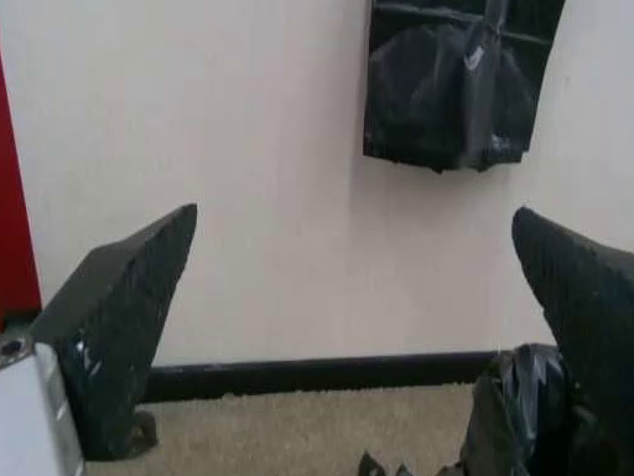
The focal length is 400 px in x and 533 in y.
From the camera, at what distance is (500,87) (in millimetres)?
542

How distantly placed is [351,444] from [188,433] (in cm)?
25.9

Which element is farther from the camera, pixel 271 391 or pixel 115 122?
pixel 271 391

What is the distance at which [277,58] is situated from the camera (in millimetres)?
520

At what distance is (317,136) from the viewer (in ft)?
1.862

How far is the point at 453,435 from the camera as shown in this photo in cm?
69.2

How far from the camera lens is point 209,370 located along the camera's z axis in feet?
2.212

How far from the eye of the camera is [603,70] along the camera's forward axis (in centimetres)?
60.9

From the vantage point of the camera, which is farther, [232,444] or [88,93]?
[232,444]

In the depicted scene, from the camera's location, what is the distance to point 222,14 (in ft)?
1.605

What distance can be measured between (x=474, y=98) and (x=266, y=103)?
0.268 m

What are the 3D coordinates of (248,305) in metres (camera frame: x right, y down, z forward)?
(-0.110, 0.080, 0.647)

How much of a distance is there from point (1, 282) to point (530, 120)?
2.953 ft

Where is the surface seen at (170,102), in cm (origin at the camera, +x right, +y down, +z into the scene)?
(-19.0, -13.2, 51.5)

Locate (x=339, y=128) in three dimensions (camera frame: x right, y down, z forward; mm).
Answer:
(33, -118, 570)

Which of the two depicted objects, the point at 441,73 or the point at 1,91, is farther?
the point at 1,91

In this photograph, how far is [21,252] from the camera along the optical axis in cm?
69.9

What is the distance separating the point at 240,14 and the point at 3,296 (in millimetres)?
593

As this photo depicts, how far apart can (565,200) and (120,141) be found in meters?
0.705

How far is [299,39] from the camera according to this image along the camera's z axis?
1.692 feet

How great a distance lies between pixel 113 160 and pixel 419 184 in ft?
1.445
